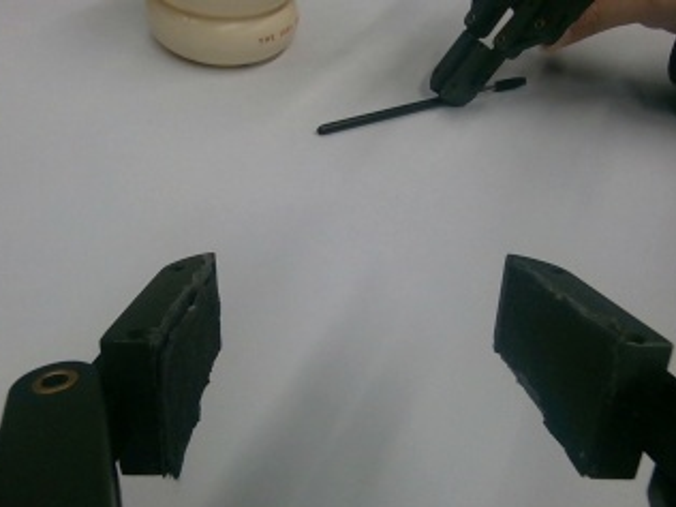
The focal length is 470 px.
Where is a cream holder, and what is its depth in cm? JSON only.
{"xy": [223, 33], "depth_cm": 28.4}
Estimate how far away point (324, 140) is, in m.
0.27
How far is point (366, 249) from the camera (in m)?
0.23
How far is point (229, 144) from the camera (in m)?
0.26
